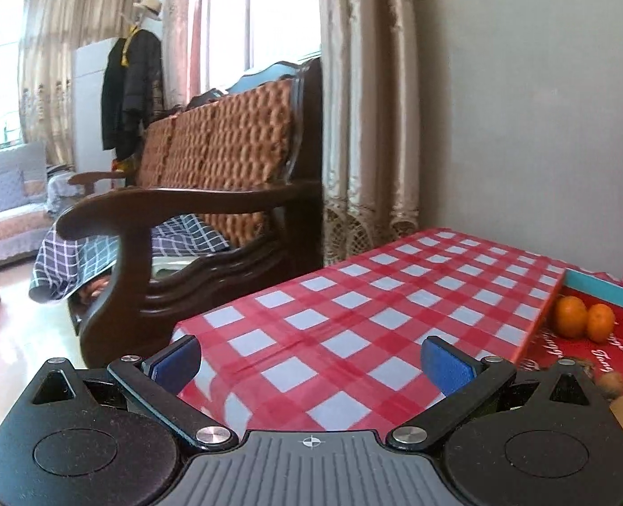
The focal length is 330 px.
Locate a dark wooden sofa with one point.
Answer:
(205, 217)

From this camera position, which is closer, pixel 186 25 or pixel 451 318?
pixel 451 318

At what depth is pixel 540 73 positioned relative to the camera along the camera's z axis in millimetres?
442

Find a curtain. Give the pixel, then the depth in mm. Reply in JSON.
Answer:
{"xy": [365, 105], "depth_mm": 602}

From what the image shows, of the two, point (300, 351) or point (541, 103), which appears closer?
point (300, 351)

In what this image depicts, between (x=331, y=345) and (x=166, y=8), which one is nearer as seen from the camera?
(x=331, y=345)

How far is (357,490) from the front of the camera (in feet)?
0.150

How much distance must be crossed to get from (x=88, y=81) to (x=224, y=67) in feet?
5.521

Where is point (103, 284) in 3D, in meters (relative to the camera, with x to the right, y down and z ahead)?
(-0.431, 0.063, 0.597)

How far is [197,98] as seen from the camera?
1.340 metres

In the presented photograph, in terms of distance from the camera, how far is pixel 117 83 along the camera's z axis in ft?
5.559

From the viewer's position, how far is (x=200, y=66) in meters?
1.594

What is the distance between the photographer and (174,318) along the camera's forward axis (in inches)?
24.04

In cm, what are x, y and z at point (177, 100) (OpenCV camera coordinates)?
(-74.5, -85.1, 161.7)

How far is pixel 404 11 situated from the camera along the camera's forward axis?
537mm

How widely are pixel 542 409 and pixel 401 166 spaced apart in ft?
2.098

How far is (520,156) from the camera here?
20.60 inches

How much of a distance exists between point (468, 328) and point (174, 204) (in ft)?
1.649

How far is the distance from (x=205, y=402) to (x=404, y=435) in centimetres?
25.0
